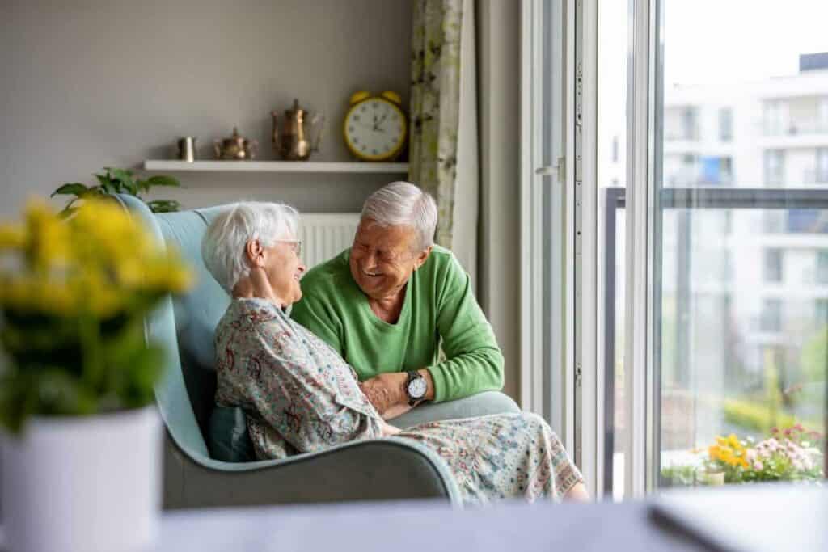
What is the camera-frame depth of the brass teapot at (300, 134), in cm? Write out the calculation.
Opposite edges: (296, 99), (296, 161)
Real size across the line of sight: about 29.3 cm
Apparent size = 161 - 99 = 62 px
Focal length: about 920 px
Distance from the camera = focal length * real size / apparent size = 920 * 29.3 / 62 = 434.8 cm
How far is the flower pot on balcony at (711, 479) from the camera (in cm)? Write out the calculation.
Opposite edges: (702, 478), (724, 478)
Real size across the line of sight: about 5.7 cm
Apparent size = 724 - 702 = 22 px
Distance from the camera = focal length * real size / apparent size = 920 * 5.7 / 22 = 238.4 cm
